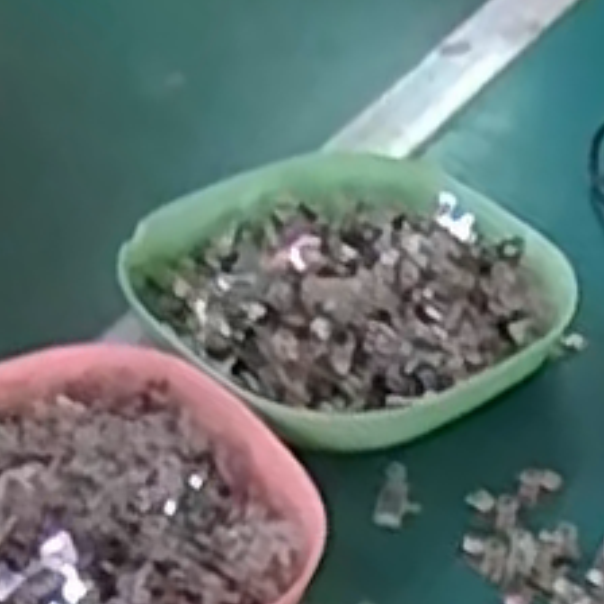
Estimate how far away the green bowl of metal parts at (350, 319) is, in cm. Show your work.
Endpoints: (121, 287), (579, 287)
Actual size ~ 16.4 cm
Apparent size = 579 - 121 = 458 px
Focal length ~ 1630 px
Depth = focal length * actual size / apparent size = 1630 * 16.4 / 458 = 58.4 cm
